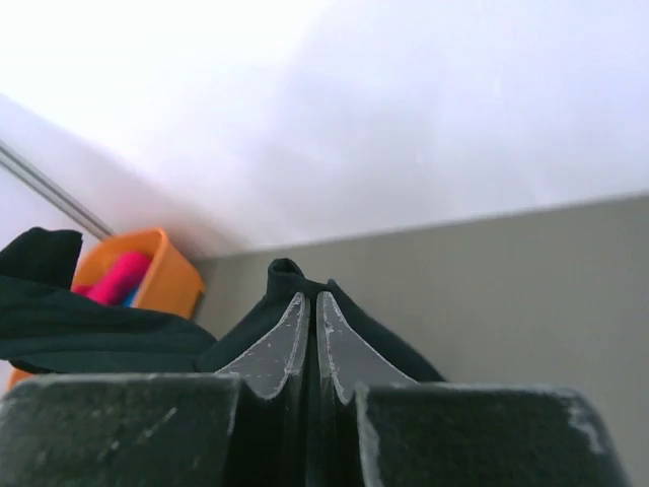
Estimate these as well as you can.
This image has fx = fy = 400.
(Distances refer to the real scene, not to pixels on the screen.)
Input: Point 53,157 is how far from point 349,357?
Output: 36.7 inches
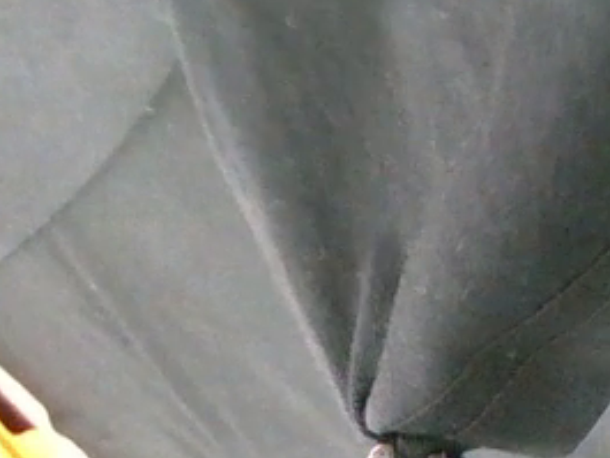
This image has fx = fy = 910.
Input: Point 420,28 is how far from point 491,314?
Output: 2.6 inches
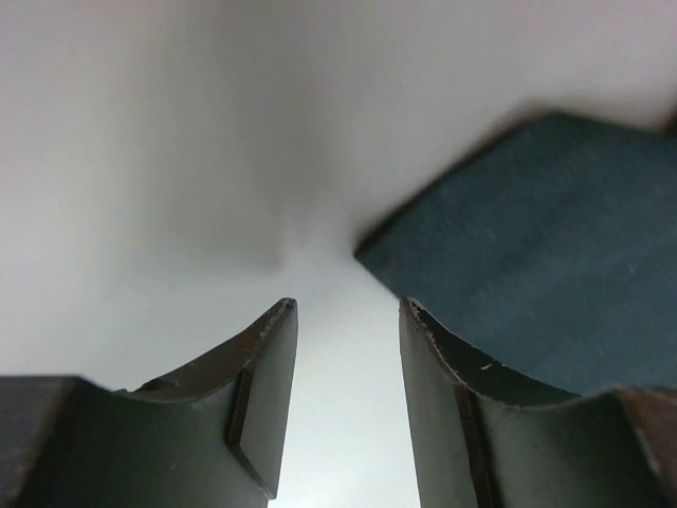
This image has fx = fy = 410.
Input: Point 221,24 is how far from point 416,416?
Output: 4.9 inches
